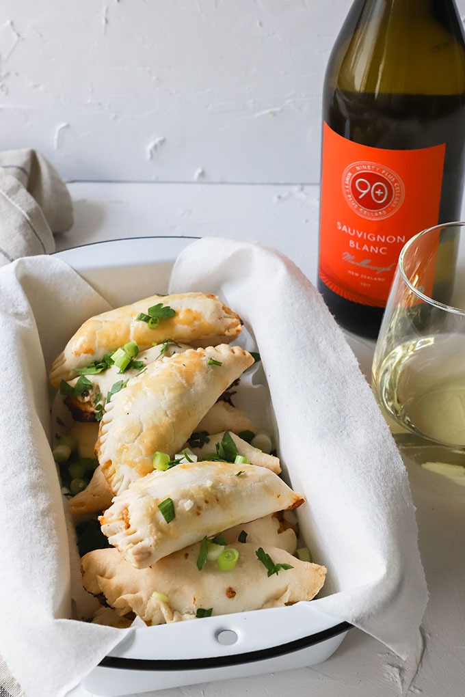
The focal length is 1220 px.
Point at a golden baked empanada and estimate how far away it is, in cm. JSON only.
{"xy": [199, 587], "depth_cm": 56.1}
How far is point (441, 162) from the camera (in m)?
0.675
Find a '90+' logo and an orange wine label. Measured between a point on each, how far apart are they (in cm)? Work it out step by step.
'90+' logo: pixel (372, 189), depth ≈ 68.2 cm
Orange wine label: pixel (372, 212), depth ≈ 69.1 cm
Offset across the image ≈ 1.2 cm
Depth offset = 69.1 − 68.2 = 0.9 cm
Distance = √(offset across the image² + depth offset²) = √(1.2² + 0.9²) = 1.5 cm
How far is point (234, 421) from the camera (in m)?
0.647
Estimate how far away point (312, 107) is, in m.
0.842
